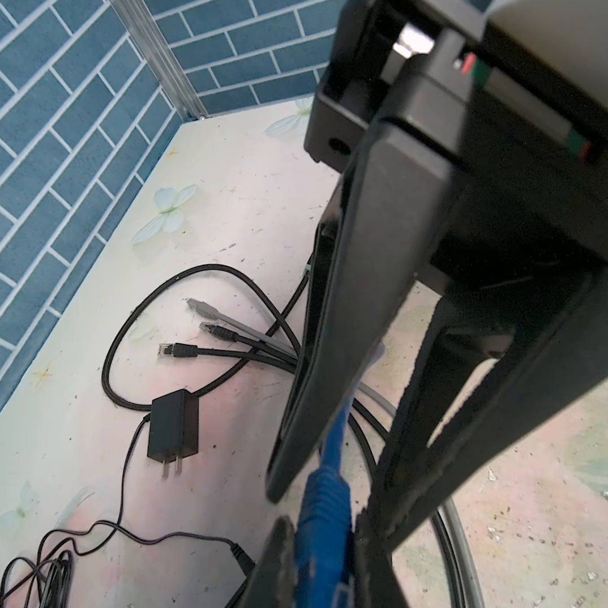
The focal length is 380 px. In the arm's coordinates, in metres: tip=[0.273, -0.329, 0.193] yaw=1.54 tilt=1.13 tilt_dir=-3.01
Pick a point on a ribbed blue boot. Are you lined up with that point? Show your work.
Ribbed blue boot: pixel (323, 522)
Where the gripper would land if it went straight down: (413, 581)
Gap right in the image ≈ 0.005 m (measured parallel to the ground, though from here the point appears left of the landing spot)
Gap up in the image ≈ 0.000 m
Image right, in the arm's axes = (cos(yaw), sin(yaw)) = (cos(1.54), sin(1.54)) = (0.031, 1.000)
Image up, in the arm's axes = (-sin(yaw), cos(yaw)) = (-1.000, 0.031)
Move = gap right × image right + gap up × image up = 0.005 × (0.031, 1.000) + 0.000 × (-1.000, 0.031) = (0.000, 0.005) m
New position = tip + move = (0.273, -0.329) + (0.000, 0.005) = (0.273, -0.324) m
Distance to move = √(0.000² + 0.005²) = 0.005 m
Lined up (within 0.02 m)? 0.005 < 0.02, so yes
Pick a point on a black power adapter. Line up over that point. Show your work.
Black power adapter: pixel (173, 426)
Where the gripper would land if it went straight down: (413, 581)
Gap right in the image ≈ -0.181 m
Gap up in the image ≈ 0.106 m
Image right, in the arm's axes = (cos(yaw), sin(yaw)) = (cos(1.54), sin(1.54)) = (0.031, 1.000)
Image up, in the arm's axes = (-sin(yaw), cos(yaw)) = (-1.000, 0.031)
Move = gap right × image right + gap up × image up = -0.181 × (0.031, 1.000) + 0.106 × (-1.000, 0.031) = (-0.112, -0.178) m
New position = tip + move = (0.273, -0.329) + (-0.112, -0.178) = (0.161, -0.507) m
Distance to move = √((-0.112)² + (-0.178)²) = 0.210 m
Lined up before moving (within 0.02 m)? 0.210 ≥ 0.02, so no
